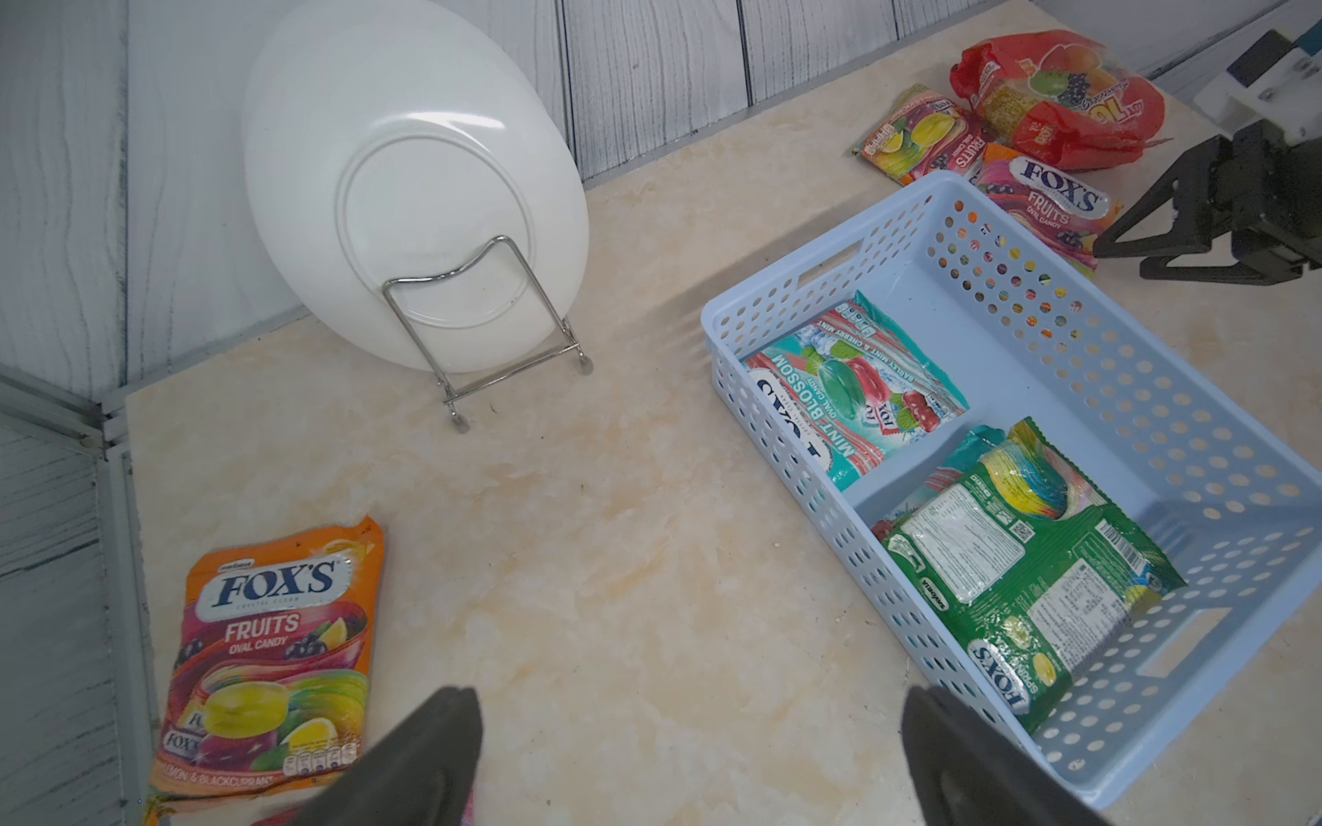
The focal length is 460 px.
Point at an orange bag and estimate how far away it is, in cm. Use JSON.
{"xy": [271, 659], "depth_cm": 29.8}
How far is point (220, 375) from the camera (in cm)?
40.8
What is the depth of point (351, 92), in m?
0.249
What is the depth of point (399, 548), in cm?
34.8
